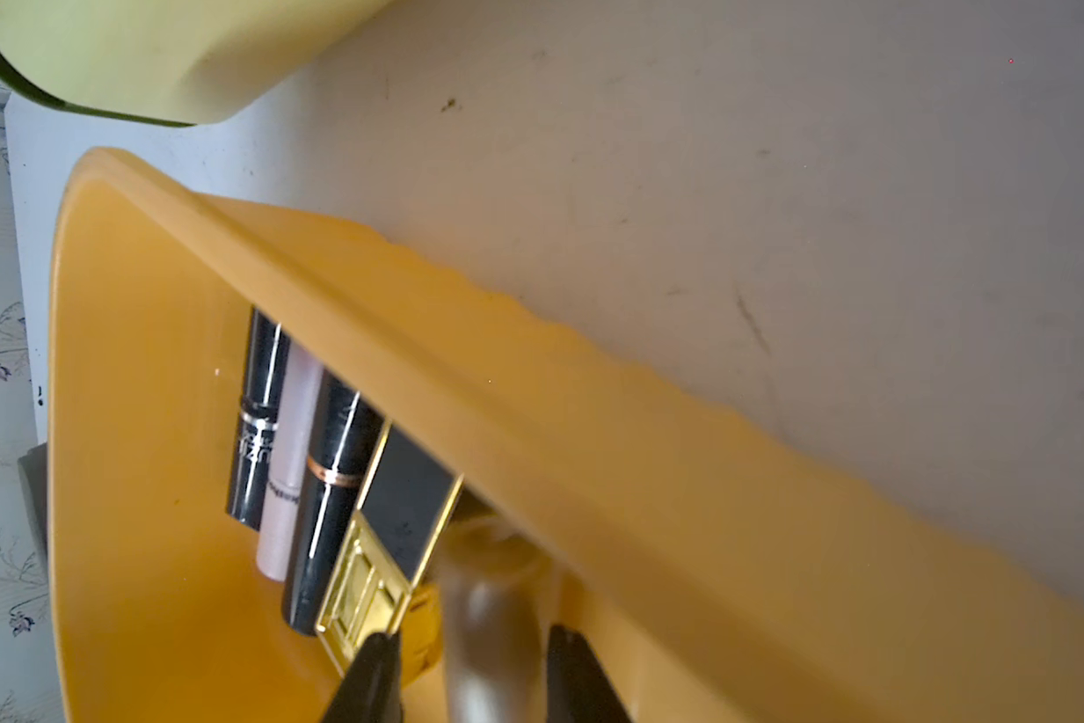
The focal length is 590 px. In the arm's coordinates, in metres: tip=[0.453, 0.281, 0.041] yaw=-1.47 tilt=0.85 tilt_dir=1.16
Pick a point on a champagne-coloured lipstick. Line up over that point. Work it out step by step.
Champagne-coloured lipstick: at (487, 718)
Spot straight below the gripper: (515, 631)
Offset right in the picture: about -0.005 m
Offset up in the picture: about -0.017 m
Picture right, in the arm's axes = (cos(yaw), sin(yaw)) = (cos(-1.47), sin(-1.47)) = (0.101, -0.995)
Picture up, in the arm's axes = (-sin(yaw), cos(yaw)) = (0.995, 0.101)
Move = offset right * picture right + offset up * picture up = -0.005 * (0.101, -0.995) + (-0.017) * (0.995, 0.101) = (-0.017, 0.003) m
Target = tip + move = (0.453, 0.281) + (-0.017, 0.003) = (0.436, 0.284) m
Length of the move = sqrt((-0.017)^2 + 0.003^2) = 0.017 m
Lined up to begin with (within 0.02 m)? 0.017 < 0.02, so yes
